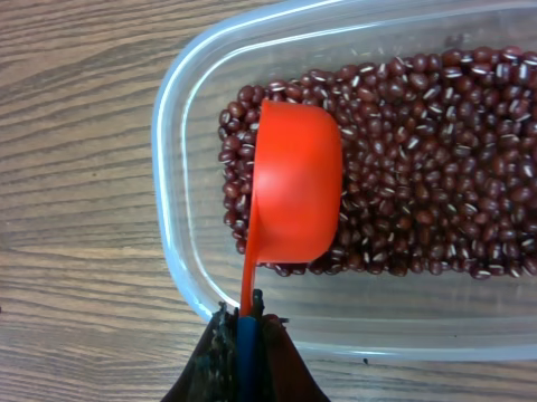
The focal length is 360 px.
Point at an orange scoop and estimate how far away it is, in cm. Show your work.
Pixel: (298, 151)
Endpoints: (250, 207), (337, 216)
Apparent size = √((337 - 250)² + (216 - 207)²) = 87 px
Actual size ≈ 3.0 cm
Distance from the camera = focal length · actual size / apparent size = 360 · 3.0 / 87 = 12.4 cm
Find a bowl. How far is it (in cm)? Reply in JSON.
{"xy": [420, 317], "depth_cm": 18.6}
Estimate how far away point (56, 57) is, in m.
0.22
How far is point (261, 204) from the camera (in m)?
0.12
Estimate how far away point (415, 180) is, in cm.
15.9
